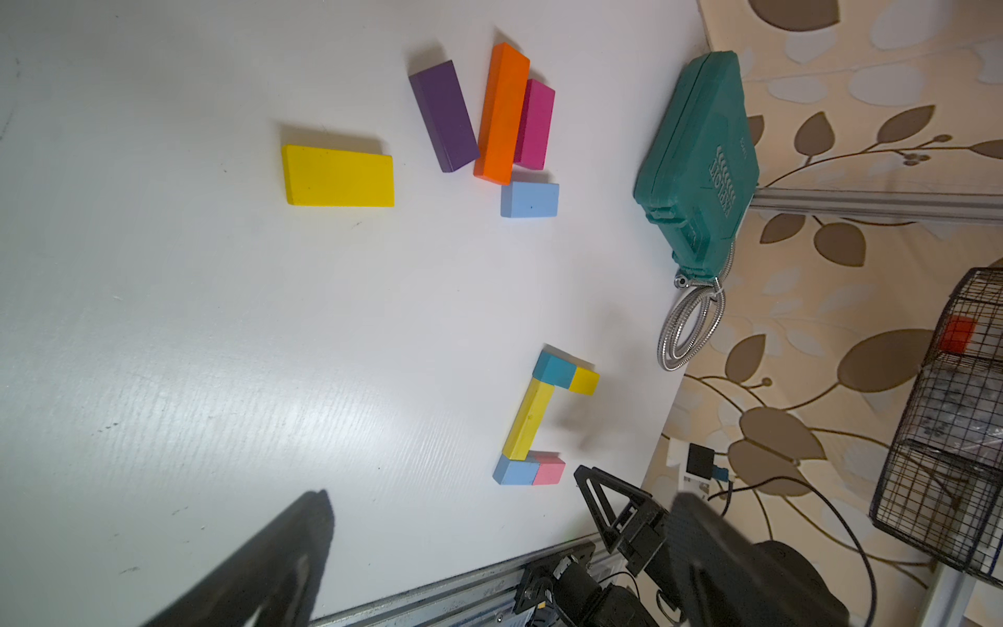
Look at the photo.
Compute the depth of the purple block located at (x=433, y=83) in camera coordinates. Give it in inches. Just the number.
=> 9.0
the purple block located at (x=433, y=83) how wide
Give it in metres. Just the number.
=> 0.031
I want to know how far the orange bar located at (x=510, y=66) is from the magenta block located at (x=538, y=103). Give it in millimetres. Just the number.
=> 36
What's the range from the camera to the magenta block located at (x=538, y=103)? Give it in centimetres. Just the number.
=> 28.5
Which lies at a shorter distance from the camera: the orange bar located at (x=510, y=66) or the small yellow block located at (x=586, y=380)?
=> orange bar
